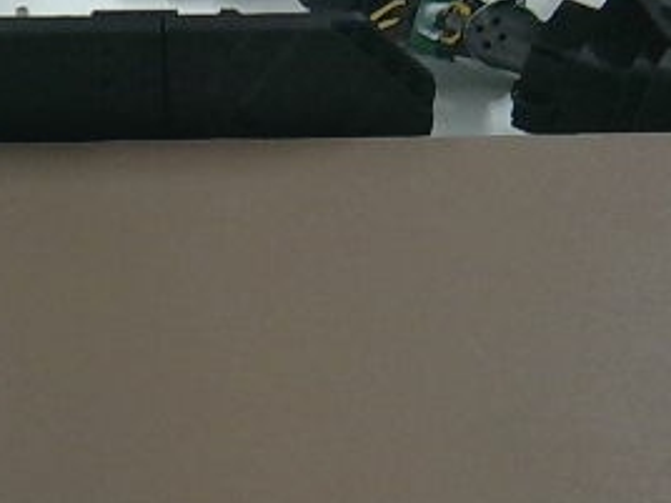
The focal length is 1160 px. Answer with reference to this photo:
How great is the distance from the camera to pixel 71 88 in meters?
0.43

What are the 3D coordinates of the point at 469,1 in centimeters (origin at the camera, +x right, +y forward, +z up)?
(6.7, 59.7, 12.6)

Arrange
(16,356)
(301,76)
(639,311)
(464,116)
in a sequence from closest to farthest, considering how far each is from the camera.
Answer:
(16,356) → (639,311) → (301,76) → (464,116)

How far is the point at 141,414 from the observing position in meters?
0.37

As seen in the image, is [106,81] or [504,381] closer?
[504,381]

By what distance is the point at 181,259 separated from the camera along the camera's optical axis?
414 millimetres

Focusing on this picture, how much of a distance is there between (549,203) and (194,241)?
13.4cm

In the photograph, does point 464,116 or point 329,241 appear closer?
point 329,241

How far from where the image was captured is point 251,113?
1.477 ft

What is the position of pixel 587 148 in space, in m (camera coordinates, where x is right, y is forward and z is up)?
(0.097, 0.468, 0.040)

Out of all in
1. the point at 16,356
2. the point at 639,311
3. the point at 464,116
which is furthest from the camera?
the point at 464,116

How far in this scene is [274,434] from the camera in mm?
368

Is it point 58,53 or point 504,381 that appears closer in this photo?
point 504,381

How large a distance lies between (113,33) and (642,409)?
0.22m

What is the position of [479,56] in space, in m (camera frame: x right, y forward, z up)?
(0.070, 0.588, 0.097)

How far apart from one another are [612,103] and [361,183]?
0.417 feet

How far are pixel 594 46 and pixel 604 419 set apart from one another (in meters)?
0.20

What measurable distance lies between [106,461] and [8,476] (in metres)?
0.03

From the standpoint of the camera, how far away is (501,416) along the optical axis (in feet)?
1.25

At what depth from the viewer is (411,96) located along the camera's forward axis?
45.4 cm

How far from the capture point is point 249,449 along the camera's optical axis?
36.4cm

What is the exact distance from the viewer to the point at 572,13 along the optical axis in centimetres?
53.9
